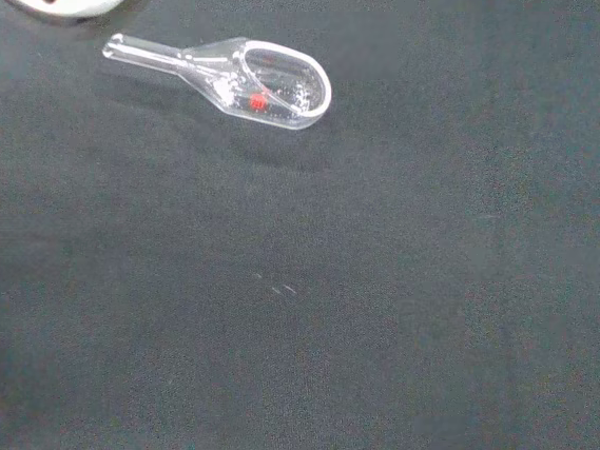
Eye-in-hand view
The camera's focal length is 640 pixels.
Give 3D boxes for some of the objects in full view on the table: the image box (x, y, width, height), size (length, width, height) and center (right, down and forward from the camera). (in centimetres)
- clear glass scoop: [102, 34, 229, 96]; [10.8, 2.9, 2.5]; [-3.9, -7.1, 29.9] cm

